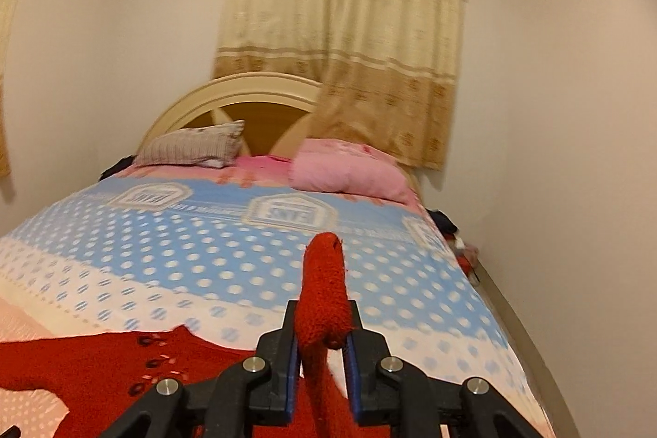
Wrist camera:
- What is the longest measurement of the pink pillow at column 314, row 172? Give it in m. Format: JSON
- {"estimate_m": 0.53}
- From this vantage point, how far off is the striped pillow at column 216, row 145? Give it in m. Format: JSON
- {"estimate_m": 1.50}
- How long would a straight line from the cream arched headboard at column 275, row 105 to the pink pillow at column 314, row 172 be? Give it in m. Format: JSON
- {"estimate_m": 0.65}
